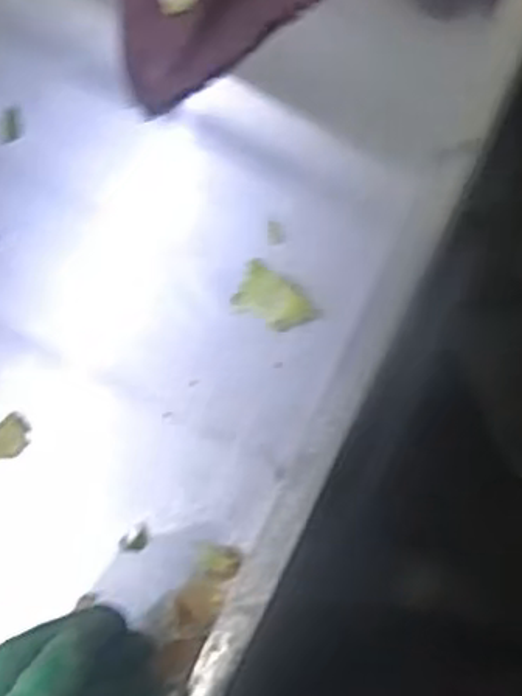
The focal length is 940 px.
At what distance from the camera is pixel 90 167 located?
57.44 inches

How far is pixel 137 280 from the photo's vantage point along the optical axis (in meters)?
1.492

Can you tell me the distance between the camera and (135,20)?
19.06 inches

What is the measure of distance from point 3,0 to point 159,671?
1.138 metres

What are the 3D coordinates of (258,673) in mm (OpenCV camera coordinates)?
(0, 157, 457)

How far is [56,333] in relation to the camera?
57.34 inches

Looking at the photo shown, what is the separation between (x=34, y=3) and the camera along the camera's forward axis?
135.5 cm

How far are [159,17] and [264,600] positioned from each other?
0.293 m

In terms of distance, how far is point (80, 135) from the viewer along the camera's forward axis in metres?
1.441

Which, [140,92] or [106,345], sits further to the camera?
[106,345]

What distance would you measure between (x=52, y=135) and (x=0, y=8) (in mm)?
187

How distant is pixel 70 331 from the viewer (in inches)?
57.69

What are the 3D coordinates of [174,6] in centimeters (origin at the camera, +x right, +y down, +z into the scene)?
(-4.3, -17.3, 48.1)

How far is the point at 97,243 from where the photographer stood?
4.841 ft

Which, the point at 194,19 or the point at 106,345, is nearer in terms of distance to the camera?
the point at 194,19

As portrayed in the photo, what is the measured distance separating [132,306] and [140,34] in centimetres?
102.4

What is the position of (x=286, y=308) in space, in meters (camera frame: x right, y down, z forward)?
(0.013, -0.020, 0.463)

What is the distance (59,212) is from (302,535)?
1099 millimetres

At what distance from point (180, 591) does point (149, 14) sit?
28.9 centimetres

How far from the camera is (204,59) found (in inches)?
19.13
